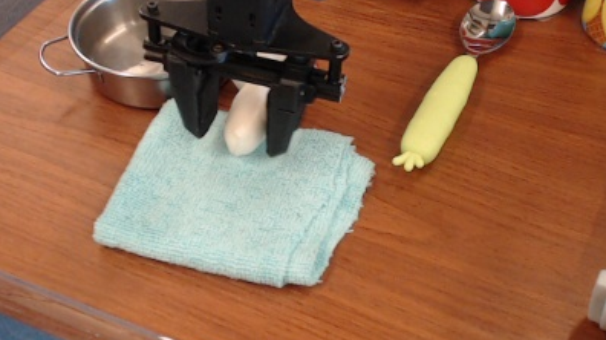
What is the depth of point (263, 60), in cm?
45.3
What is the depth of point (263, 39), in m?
0.428
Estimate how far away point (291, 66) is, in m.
0.439
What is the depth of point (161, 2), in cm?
45.1
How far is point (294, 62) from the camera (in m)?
0.441
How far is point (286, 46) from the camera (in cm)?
43.1
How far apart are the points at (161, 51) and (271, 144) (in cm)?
7.1
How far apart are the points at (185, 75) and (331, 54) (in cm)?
7.4
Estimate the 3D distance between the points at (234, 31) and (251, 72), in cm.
2.8
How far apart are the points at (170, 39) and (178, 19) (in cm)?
2.1
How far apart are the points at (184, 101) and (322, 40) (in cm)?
7.8
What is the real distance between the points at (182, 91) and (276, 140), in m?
0.052
